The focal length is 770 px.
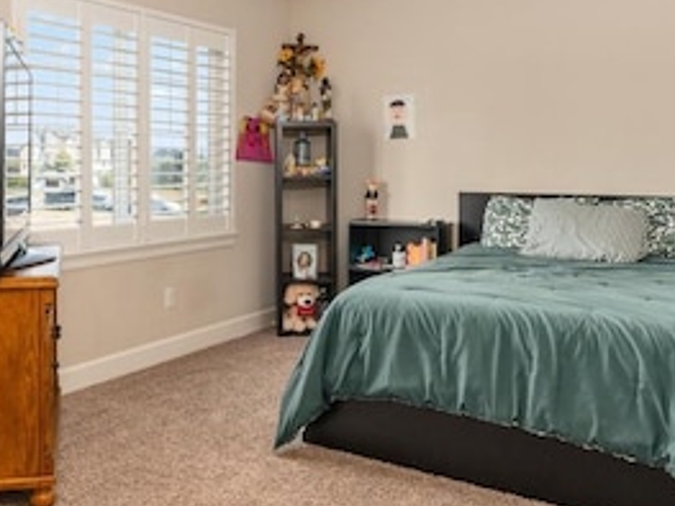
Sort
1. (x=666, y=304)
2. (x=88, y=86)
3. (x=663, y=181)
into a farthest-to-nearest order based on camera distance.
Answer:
(x=663, y=181) → (x=88, y=86) → (x=666, y=304)

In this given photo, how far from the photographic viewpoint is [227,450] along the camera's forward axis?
329cm

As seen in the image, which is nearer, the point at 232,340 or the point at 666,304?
the point at 666,304

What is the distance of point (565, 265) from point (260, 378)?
173 cm

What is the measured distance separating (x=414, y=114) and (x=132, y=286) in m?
2.30

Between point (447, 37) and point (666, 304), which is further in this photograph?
point (447, 37)

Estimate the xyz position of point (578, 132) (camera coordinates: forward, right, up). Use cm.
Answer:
(489, 147, 77)

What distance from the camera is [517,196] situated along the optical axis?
5028mm

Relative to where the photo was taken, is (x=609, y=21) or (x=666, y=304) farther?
(x=609, y=21)

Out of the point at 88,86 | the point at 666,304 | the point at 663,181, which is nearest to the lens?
the point at 666,304

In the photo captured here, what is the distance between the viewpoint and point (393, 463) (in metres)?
3.21

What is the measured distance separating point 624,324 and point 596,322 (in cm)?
9

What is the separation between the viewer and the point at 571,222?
442cm

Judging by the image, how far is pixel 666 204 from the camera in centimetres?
459

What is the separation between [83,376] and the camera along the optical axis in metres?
4.06

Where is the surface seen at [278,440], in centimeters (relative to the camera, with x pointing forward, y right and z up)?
(326, -26, -76)

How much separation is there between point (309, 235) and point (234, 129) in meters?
0.98

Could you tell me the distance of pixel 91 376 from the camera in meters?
4.10

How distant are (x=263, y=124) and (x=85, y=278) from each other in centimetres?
186

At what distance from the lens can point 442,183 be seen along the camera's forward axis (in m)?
5.33

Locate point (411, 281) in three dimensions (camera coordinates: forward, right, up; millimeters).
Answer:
(3444, 310, -110)

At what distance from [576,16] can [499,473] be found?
3.03 meters

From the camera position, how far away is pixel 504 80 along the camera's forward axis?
506 cm
